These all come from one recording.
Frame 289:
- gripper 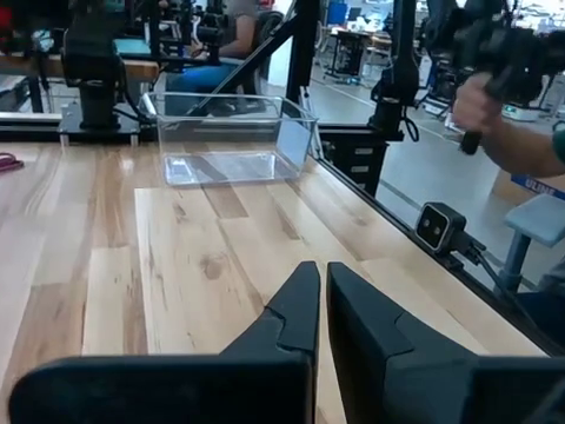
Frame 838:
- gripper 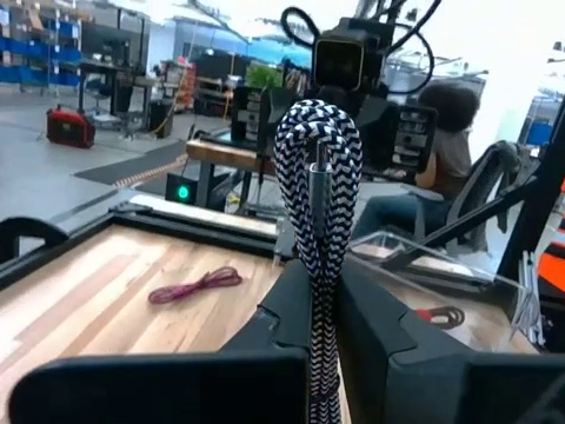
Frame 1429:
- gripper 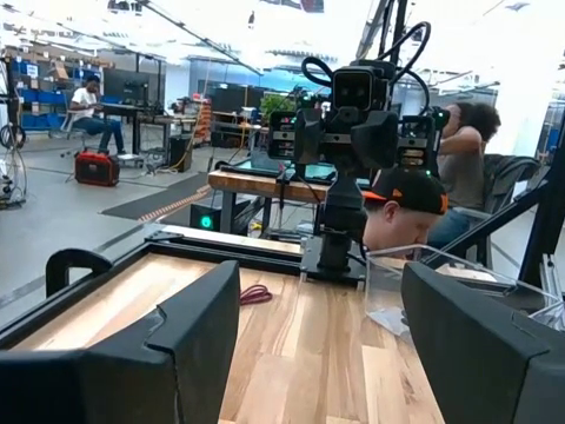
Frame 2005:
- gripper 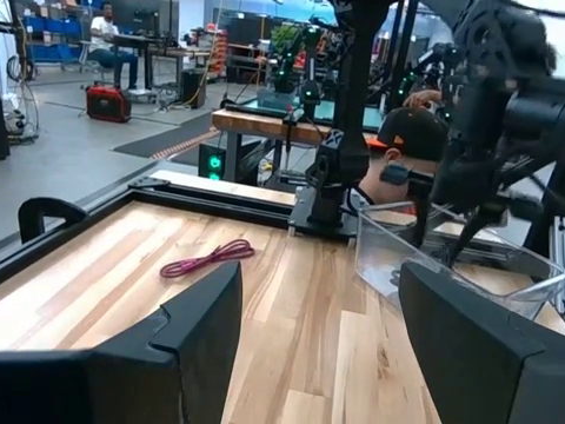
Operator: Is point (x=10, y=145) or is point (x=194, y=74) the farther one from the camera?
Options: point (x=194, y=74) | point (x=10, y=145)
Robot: point (x=194, y=74)
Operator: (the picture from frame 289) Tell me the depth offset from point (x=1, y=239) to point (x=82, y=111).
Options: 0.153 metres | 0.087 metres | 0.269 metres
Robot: 0.269 metres
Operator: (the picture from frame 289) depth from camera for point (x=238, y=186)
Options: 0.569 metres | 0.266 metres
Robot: 0.569 metres
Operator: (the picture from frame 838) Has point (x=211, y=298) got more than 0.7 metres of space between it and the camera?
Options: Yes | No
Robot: No
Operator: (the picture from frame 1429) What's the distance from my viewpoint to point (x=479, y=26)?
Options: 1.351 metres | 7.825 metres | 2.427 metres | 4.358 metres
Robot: 4.358 metres
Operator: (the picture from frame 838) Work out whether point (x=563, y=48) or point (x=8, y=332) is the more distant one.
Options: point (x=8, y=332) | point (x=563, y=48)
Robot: point (x=563, y=48)
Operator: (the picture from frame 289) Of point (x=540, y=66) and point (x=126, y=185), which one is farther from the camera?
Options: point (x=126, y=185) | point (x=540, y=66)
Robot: point (x=126, y=185)
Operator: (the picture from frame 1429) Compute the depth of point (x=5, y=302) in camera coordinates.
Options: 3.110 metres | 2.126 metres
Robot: 2.126 metres
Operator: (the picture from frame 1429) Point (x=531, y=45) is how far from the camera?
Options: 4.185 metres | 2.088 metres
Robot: 4.185 metres
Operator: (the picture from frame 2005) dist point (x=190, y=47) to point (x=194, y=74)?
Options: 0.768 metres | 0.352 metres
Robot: 0.352 metres
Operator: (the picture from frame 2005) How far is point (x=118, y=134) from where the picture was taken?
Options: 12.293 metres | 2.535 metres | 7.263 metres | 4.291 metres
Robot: 4.291 metres
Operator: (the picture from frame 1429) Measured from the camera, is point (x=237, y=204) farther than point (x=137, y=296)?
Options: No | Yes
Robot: Yes
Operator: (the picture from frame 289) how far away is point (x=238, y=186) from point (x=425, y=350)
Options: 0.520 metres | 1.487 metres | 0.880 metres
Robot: 0.520 metres
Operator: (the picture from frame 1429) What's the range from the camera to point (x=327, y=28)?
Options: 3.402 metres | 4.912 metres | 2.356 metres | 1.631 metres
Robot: 4.912 metres
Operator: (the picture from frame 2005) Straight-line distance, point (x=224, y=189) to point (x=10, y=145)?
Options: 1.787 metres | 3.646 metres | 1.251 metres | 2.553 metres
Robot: 3.646 metres
